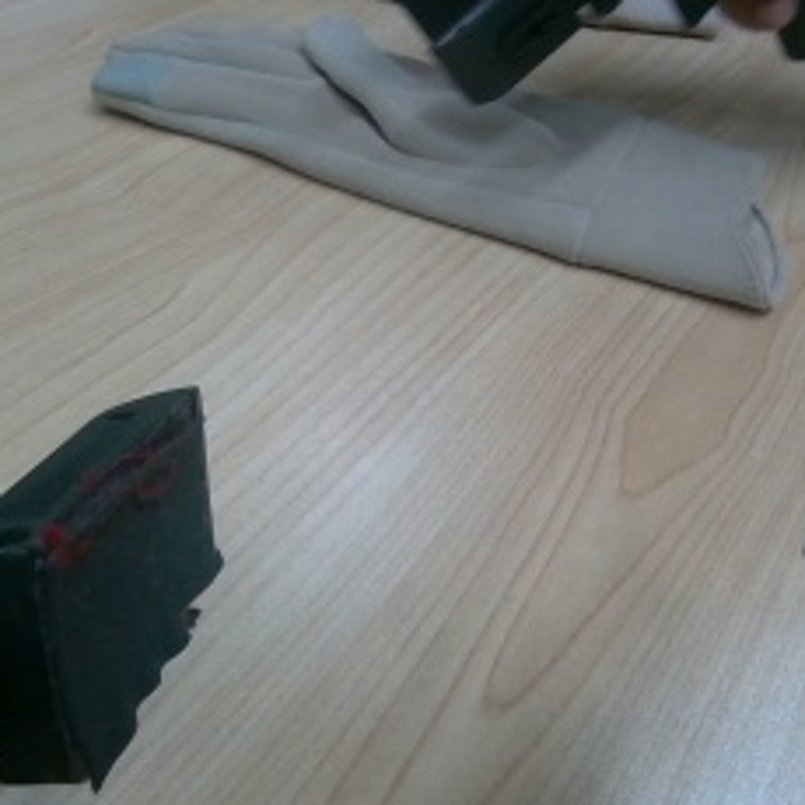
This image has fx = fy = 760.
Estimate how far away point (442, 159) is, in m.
0.248
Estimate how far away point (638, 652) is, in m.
0.146
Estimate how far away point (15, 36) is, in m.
0.308
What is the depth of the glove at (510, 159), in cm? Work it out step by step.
Actual size ≈ 23.7 cm
Opposite edges: (143, 37), (777, 248)
Size in the image = √((777 − 143)² + (248 − 37)²) = 668 px
Depth = focal length × actual size / size in the image = 760 × 23.7 / 668 = 27.0 cm
